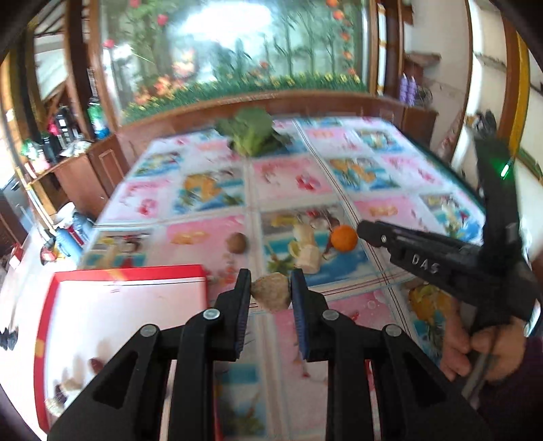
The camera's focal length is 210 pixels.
Can you tell me which is farther away, the orange @ (343, 238) or the desk @ (380, 190)?
A. the orange
B. the desk
B
how far away is the red box @ (133, 300) from the camera in this shot
A. 0.196 meters
B. 0.114 meters
A
What distance separates the surface at (402, 98) from the camera?
A. 0.699 meters
B. 0.456 meters
C. 1.070 meters
D. 1.638 meters
C
